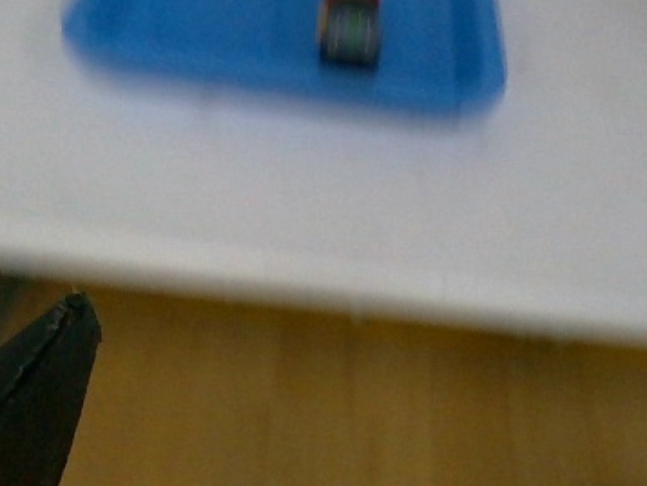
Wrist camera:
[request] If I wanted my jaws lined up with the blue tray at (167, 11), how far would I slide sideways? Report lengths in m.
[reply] 0.106 meters left
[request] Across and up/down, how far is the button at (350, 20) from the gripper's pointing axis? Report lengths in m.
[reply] 0.015 meters right, 0.082 meters down
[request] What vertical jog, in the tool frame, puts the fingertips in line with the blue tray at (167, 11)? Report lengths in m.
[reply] 0.093 meters down
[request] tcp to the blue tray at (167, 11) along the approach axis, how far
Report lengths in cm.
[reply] 39.0 centimeters
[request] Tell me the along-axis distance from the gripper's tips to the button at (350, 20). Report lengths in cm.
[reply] 34.1 centimeters
